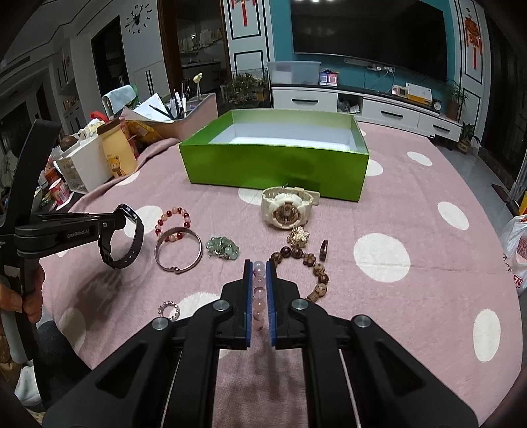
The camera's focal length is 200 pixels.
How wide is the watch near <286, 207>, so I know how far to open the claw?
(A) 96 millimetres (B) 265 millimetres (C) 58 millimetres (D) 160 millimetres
C
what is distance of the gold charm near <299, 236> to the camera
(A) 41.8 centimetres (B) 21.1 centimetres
B
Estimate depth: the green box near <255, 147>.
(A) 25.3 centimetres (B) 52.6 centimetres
A
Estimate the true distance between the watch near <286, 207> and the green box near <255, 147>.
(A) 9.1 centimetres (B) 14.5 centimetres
A
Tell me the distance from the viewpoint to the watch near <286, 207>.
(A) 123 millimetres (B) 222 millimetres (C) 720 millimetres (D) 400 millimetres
B
